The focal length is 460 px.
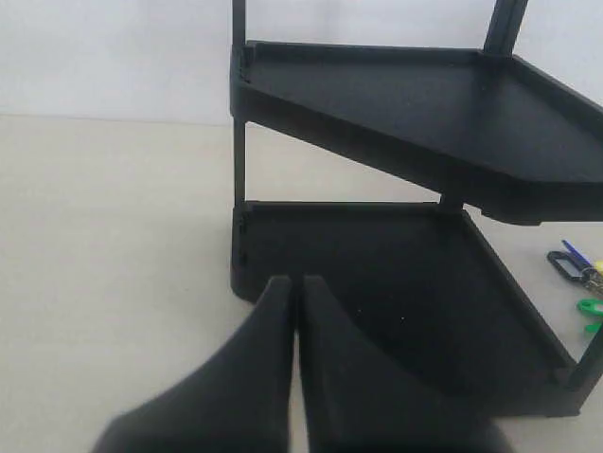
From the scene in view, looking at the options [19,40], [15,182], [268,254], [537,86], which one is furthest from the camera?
[19,40]

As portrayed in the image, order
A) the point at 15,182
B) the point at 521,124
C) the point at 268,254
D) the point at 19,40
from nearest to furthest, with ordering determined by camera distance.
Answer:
the point at 521,124, the point at 268,254, the point at 15,182, the point at 19,40

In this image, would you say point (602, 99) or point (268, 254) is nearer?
point (268, 254)

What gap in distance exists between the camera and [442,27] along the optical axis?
0.605m

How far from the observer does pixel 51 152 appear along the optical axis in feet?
1.877

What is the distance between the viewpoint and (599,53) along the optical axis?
632 mm

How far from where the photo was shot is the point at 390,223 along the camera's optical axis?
0.487 m

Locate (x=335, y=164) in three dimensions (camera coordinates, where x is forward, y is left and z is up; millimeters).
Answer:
(601, -44, 81)

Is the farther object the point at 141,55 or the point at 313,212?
the point at 141,55

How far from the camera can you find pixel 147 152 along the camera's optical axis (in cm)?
58.9

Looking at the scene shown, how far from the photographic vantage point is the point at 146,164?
56.5cm

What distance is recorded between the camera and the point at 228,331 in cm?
37.0

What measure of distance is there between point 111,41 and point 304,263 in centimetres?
41.2

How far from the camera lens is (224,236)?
45.9cm

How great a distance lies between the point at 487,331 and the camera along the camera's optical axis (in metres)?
0.372

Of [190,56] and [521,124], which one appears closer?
[521,124]

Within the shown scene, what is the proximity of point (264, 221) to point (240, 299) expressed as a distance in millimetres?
105

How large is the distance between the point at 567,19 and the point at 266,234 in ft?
1.628

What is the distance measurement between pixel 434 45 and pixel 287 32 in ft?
0.646

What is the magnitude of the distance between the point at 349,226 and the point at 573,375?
22.8cm

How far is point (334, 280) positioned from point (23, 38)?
52.0 centimetres

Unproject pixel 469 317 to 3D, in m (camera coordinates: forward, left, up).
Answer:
(0.383, -0.136, -0.073)

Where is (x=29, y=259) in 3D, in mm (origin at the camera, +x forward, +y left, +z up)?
(415, 239, -28)
